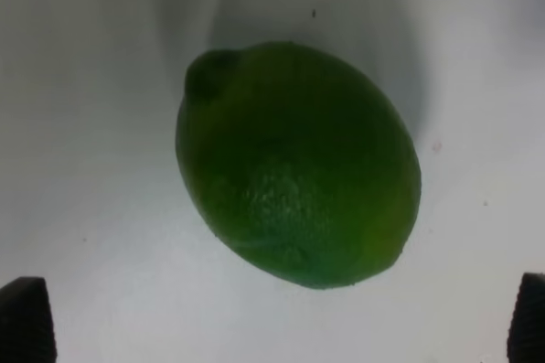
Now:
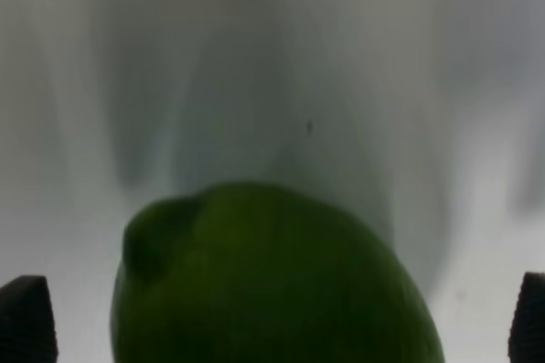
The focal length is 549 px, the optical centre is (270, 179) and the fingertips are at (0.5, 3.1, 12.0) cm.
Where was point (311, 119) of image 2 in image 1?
[316, 8]
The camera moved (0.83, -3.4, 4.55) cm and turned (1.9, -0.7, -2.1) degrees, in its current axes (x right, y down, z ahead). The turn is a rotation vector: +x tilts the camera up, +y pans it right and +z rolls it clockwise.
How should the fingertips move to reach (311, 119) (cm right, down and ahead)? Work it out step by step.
In image 1: (316, 8)
Lens distortion: small
With the camera's turn undone = (316, 8) rotated by (-1.9, 0.7, 2.1) degrees = (328, 29)
Parallax in y = 29 - 119 = -90 px
Pixels from centre = 29 - 179 = -150 px
Depth = (focal length * move down - pixels from centre * move ahead) / parallax = (549 * (-3.4) - (-150) * 4.55) / (-90) = (-1866.6 - (-682.5)) / (-90) = -1184.1 / (-90) = 13.2 cm
Right of the camera = (x - centre x) * depth / focal length = (311 - 270) * 13.2 / 549 = 1.0 cm
Down from the camera = (y - centre y) * depth / focal length = (119 - 179) * 13.2 / 549 = -1.4 cm
From the fingertips = (right, down, depth) - fingertips = (1.0, -1.4, 13.2) - (0.5, 3.1, 12.0) = (0.5, -4.5, 1.2) cm
Between the fingers? no
